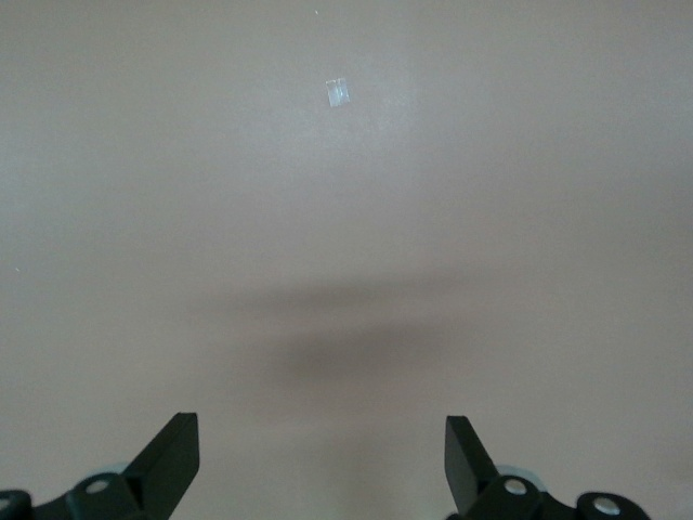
Q1. In terms of distance from the camera, by what margin does the point at column 41, row 459 exceed the point at column 554, row 501? In inches, please. Roughly is fine. Answer in JSON.
A1. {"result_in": 19}

Q2. Along the viewing direction, how far away is the point at column 99, row 174? In inches, please. Roughly is fine. Answer in JSON.
A2. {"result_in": 20}

Q3. For the point at column 355, row 118 and the point at column 297, row 444, whose distance to the camera is larger? Answer in JSON.
A3. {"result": "point at column 297, row 444"}

Q4. Would you say the point at column 674, row 144 sits under 30 inches away from the camera? Answer in JSON.
A4. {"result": true}

